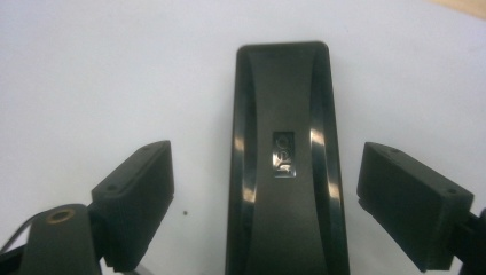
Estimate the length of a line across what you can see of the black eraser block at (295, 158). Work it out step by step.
True size ~ 4.9 cm
Edge pixels: (232, 158), (338, 158)
Size in the image = 338 - 232 = 106 px
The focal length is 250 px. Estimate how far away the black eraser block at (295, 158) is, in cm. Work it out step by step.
Distance from the camera = focal length * true size / size in the image = 250 * 4.9 / 106 = 11.6 cm
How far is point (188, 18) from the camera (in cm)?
18.9
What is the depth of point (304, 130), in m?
0.119
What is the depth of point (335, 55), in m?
0.164
